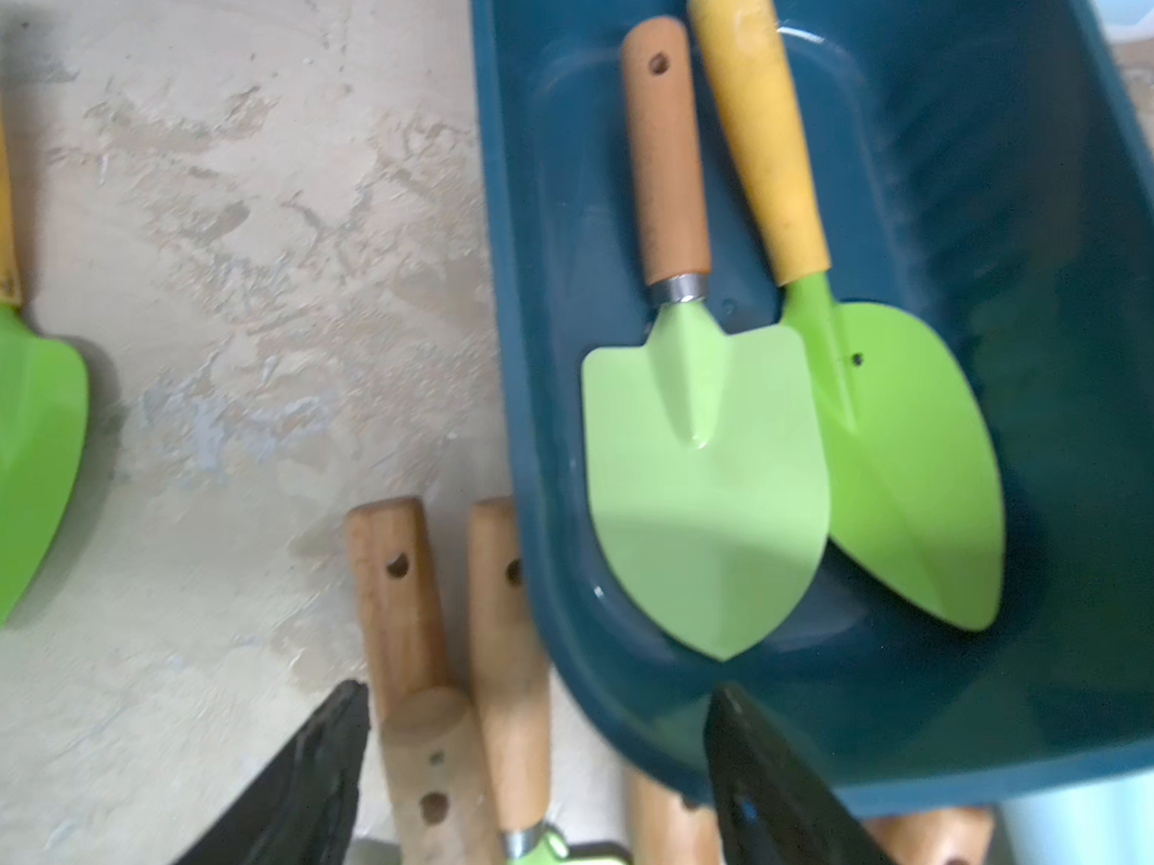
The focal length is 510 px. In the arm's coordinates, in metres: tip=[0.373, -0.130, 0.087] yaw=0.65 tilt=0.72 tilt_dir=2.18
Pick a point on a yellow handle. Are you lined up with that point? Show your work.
Yellow handle: at (731, 6)
Spot straight below the gripper: (543, 667)
Gap right in the picture ≈ 0.060 m
Gap up in the picture ≈ 0.187 m
Picture right, in the arm's axes = (cos(yaw), sin(yaw)) = (cos(0.65), sin(0.65)) = (0.796, 0.605)
Picture up, in the arm's axes = (-sin(yaw), cos(yaw)) = (-0.605, 0.796)
Move = gap right × picture right + gap up × picture up = 0.060 × (0.796, 0.605) + 0.187 × (-0.605, 0.796) = (-0.065, 0.185) m
Goal = tip + move = (0.373, -0.130) + (-0.065, 0.185) = (0.308, 0.055) m
Distance to move = √((-0.065)² + 0.185²) = 0.196 m
Lined up (within 0.02 m)? 0.196 ≥ 0.02, so no
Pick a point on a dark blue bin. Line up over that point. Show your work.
Dark blue bin: at (999, 214)
Spot straight below the gripper: (543, 667)
Gap right in the picture ≈ 0.143 m
Gap up in the picture ≈ 0.121 m
Picture right, in the arm's axes = (cos(yaw), sin(yaw)) = (cos(0.65), sin(0.65)) = (0.796, 0.605)
Picture up, in the arm's axes = (-sin(yaw), cos(yaw)) = (-0.605, 0.796)
Move = gap right × picture right + gap up × picture up = 0.143 × (0.796, 0.605) + 0.121 × (-0.605, 0.796) = (0.041, 0.183) m
Goal = tip + move = (0.373, -0.130) + (0.041, 0.183) = (0.414, 0.053) m
Distance to move = √(0.041² + 0.183²) = 0.188 m
Already lined up (within 0.02 m)? 0.188 ≥ 0.02, so no
